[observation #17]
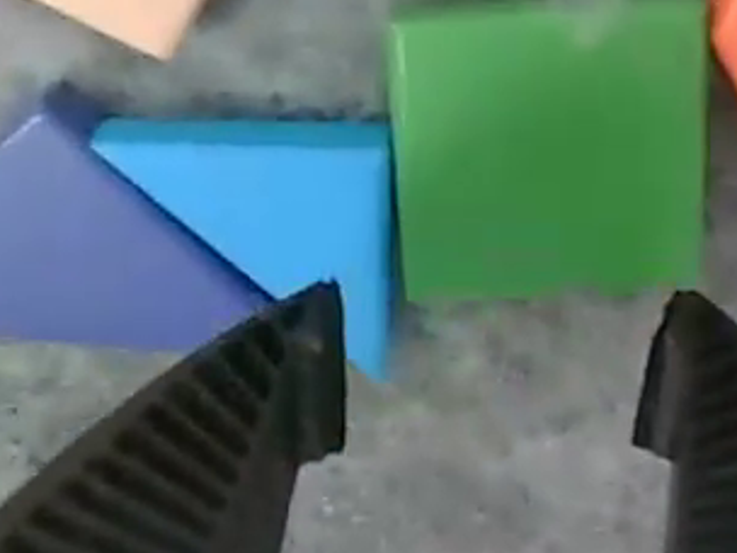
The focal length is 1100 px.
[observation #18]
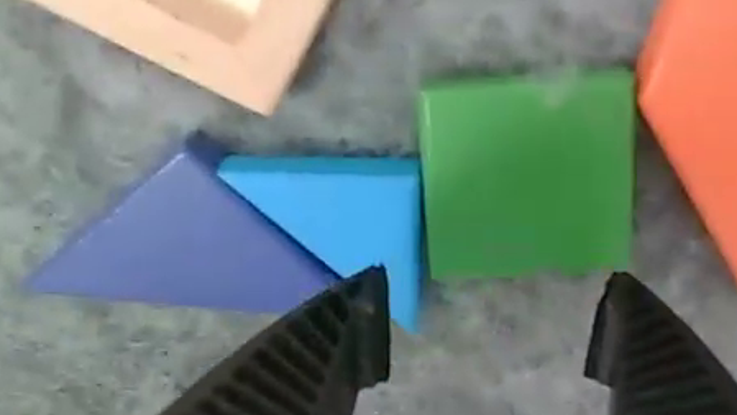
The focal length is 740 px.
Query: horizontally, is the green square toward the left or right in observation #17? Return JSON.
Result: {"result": "right"}
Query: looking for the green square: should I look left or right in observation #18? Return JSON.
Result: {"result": "right"}
